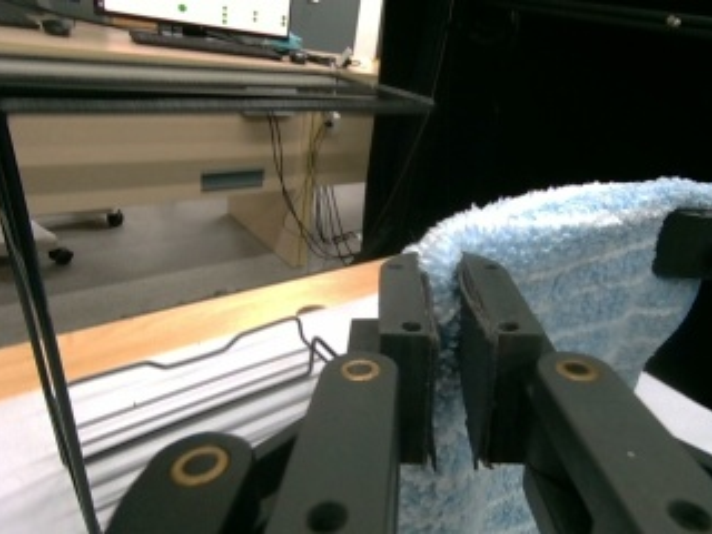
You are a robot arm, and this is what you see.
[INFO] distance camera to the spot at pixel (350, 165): 184.4 cm
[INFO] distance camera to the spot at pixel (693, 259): 15.6 cm
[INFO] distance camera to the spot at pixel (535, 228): 12.7 cm
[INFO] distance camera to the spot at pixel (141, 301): 158.5 cm
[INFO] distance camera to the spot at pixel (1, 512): 30.9 cm
